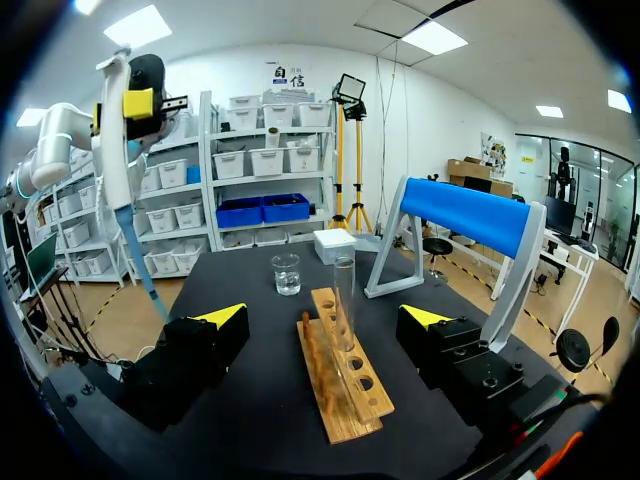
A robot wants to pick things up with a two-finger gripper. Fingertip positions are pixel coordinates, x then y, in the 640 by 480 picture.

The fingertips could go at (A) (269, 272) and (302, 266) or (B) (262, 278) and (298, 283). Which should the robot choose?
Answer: A

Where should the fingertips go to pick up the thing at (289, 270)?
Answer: [[268, 272], [304, 268]]

